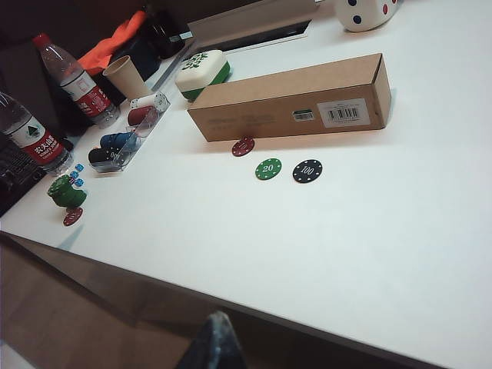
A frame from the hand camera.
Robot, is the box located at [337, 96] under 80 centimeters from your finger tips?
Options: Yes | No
Yes
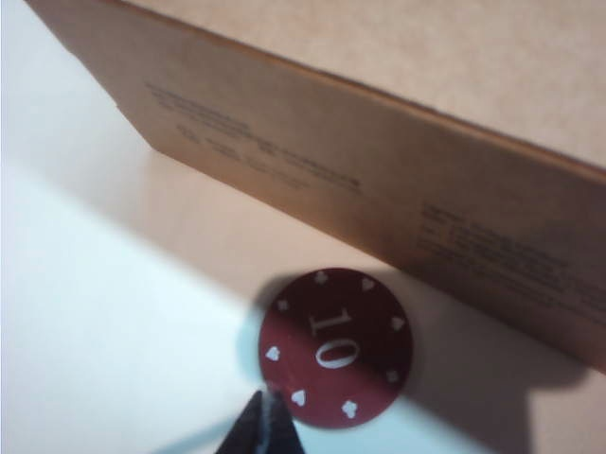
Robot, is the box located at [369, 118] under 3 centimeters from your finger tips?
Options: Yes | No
No
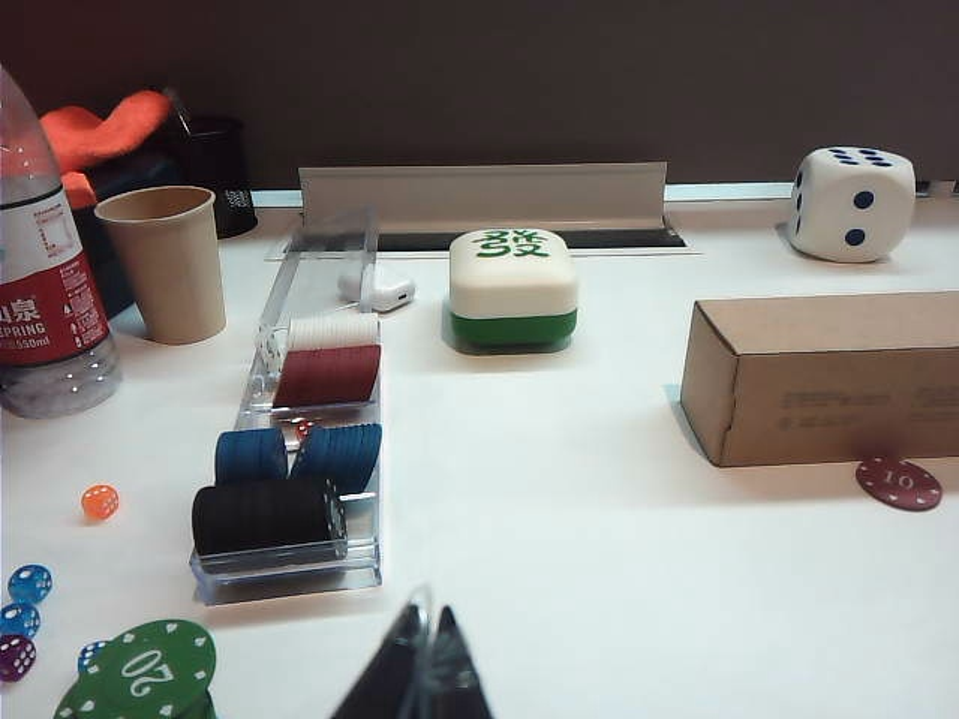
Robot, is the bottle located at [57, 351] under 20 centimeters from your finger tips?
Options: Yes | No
No
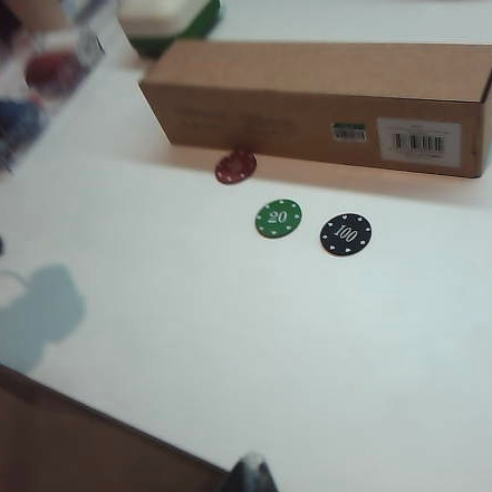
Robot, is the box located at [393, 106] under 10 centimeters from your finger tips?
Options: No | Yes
No
